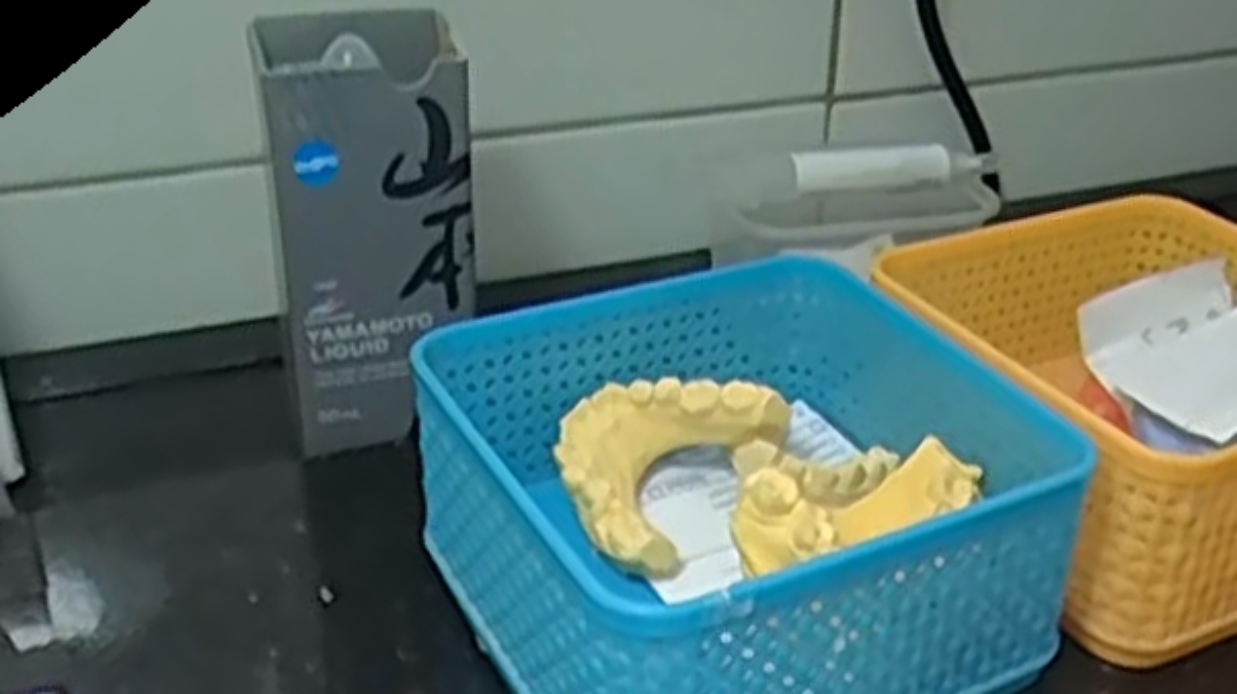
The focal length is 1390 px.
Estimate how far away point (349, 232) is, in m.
0.40
